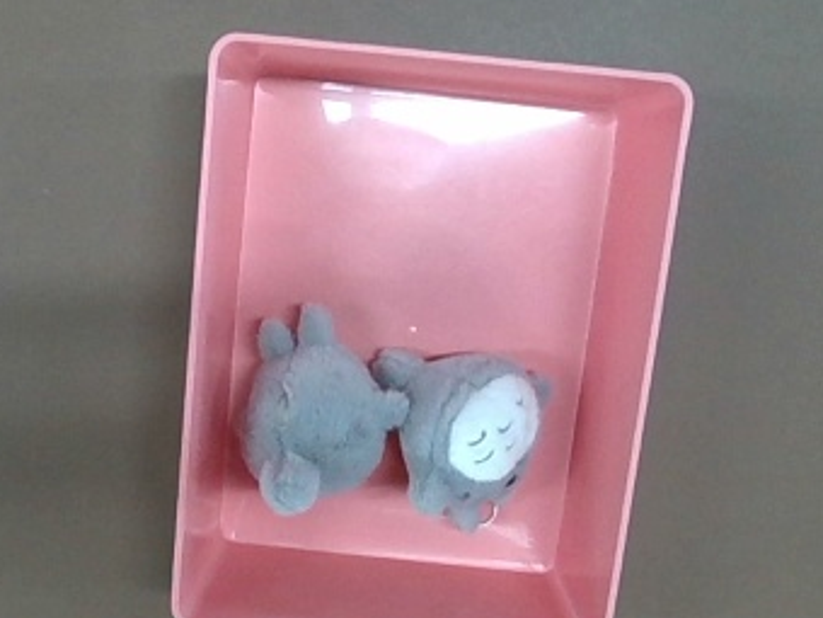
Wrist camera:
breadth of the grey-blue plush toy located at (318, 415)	9 cm
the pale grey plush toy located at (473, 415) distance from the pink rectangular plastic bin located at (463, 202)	13 cm
